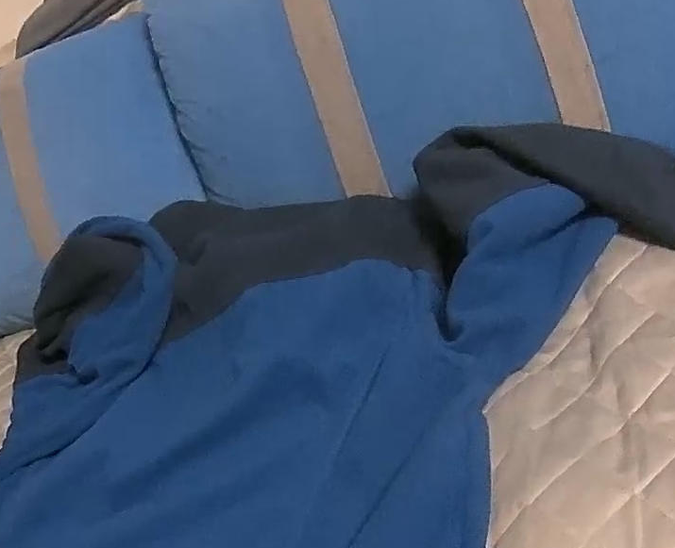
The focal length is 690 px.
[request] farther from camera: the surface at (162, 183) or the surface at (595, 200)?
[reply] surface at (162, 183)
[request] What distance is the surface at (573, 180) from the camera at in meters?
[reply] 0.547
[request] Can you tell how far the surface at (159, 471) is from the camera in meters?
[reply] 0.504
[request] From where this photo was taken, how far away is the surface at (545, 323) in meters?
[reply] 0.509
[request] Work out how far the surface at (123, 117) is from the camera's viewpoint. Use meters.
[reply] 0.754
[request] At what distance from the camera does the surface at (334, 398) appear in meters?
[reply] 0.510
